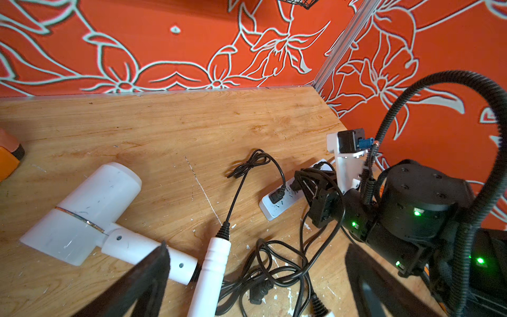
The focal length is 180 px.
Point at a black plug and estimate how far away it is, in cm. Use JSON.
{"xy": [259, 291], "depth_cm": 27.2}
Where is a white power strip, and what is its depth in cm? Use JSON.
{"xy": [272, 209], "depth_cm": 35.2}
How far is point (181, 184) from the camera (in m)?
0.344
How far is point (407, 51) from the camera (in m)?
0.535
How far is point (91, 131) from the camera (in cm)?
34.0
